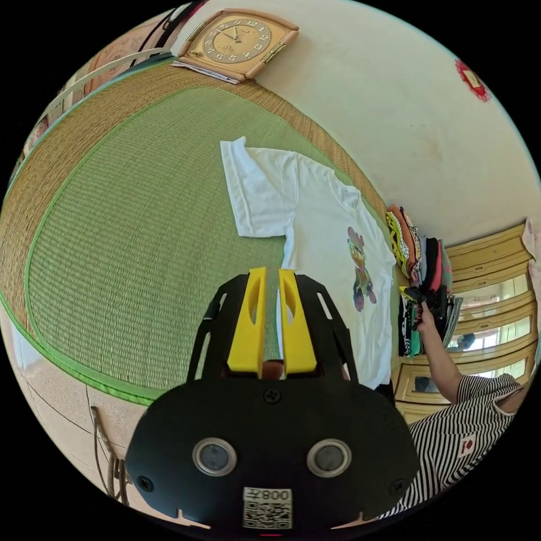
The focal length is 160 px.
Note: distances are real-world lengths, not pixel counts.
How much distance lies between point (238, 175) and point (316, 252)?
0.867 feet

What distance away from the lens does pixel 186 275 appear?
9.06 inches

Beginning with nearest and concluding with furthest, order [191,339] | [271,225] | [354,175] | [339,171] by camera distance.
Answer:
[191,339] → [271,225] → [339,171] → [354,175]

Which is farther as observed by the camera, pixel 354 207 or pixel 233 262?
pixel 354 207

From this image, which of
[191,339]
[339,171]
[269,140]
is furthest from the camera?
[339,171]

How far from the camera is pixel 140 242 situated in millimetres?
196

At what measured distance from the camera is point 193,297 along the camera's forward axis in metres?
0.229

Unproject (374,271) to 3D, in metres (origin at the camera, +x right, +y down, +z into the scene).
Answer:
(0.444, 0.002, 0.596)

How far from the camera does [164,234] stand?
0.721ft

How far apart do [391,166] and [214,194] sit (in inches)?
46.11

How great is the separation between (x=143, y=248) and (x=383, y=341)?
81.9 centimetres

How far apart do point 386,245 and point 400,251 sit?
201 millimetres

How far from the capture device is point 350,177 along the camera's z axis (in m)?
0.696

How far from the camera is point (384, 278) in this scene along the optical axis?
644 millimetres

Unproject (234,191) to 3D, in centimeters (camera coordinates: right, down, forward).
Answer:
(-7.5, -16.3, 30.2)

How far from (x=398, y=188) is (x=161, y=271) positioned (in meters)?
1.456

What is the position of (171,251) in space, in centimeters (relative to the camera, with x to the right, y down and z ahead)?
(-15.6, -3.1, 22.3)

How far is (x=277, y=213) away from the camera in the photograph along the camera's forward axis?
0.347 meters

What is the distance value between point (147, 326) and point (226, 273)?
0.504ft

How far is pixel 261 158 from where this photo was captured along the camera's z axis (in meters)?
0.359

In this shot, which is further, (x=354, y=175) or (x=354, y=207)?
(x=354, y=175)

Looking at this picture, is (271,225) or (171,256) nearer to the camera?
(171,256)

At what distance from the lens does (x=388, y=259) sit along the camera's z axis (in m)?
0.749
